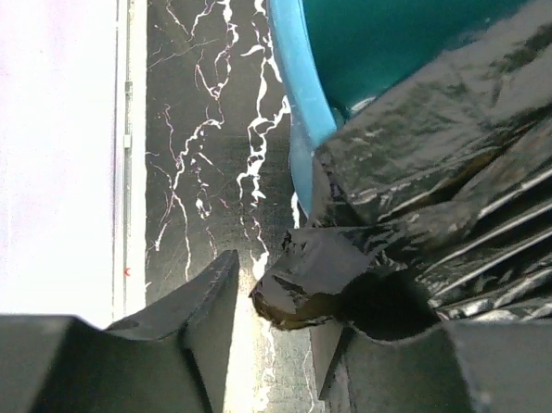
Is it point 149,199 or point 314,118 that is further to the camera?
point 149,199

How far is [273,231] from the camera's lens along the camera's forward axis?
34.8cm

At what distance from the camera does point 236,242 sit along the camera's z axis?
1.139 feet

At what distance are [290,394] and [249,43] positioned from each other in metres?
0.345

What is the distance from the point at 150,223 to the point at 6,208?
130mm

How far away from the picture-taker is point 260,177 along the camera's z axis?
1.158 ft

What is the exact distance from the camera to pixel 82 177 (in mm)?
323

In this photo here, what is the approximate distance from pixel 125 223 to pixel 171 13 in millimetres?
220

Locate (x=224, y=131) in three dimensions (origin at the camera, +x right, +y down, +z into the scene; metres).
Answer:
(-0.051, -0.074, 0.357)

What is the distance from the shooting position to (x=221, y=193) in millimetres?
352

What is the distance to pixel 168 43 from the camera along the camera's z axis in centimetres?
36.5

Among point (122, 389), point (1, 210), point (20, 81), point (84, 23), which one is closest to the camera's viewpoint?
point (122, 389)

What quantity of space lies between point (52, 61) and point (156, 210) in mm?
149

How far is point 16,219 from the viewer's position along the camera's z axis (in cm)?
24.1

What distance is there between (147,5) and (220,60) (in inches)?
3.81

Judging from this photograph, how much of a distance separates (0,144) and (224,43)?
0.223 metres

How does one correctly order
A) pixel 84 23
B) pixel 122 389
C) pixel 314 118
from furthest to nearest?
pixel 84 23, pixel 314 118, pixel 122 389

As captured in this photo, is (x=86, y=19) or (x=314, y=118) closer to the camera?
(x=314, y=118)

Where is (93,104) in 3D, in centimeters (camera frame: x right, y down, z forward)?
(-17.4, -9.7, 34.2)

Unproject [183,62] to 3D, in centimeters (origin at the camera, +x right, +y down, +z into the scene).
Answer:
(-9.3, -14.5, 36.3)

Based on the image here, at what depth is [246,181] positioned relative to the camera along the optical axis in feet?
1.157

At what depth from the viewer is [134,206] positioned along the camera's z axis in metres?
0.354

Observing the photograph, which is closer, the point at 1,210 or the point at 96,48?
the point at 1,210
